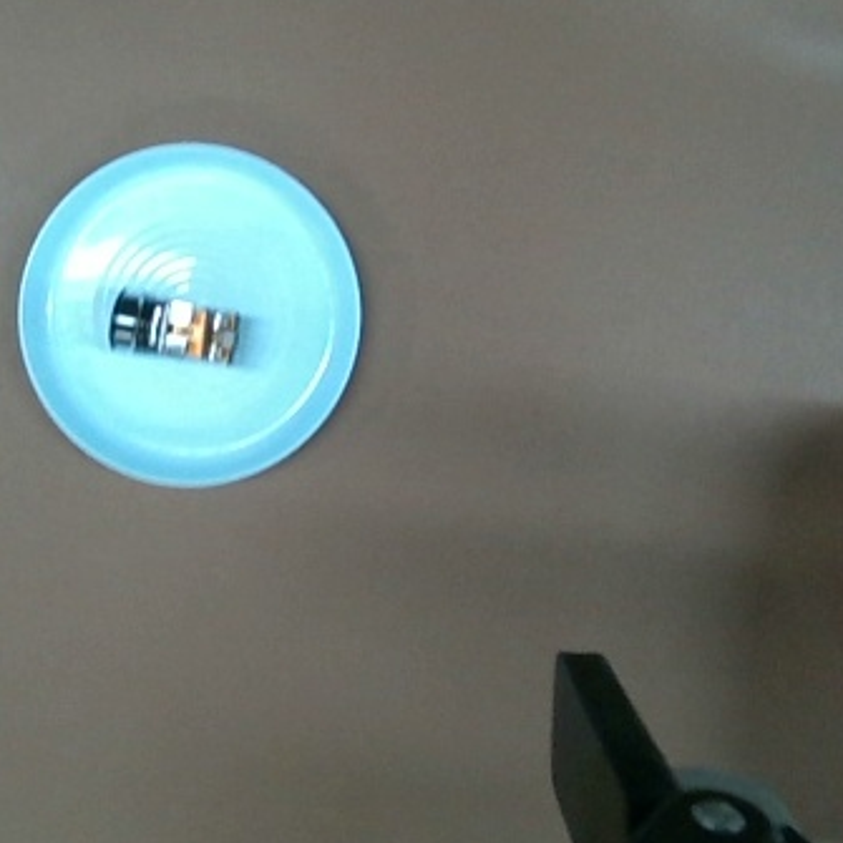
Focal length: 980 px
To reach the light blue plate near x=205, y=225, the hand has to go left.
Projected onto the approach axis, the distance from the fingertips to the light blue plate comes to 39.0 cm.
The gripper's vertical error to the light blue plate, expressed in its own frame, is 9.1 cm up.
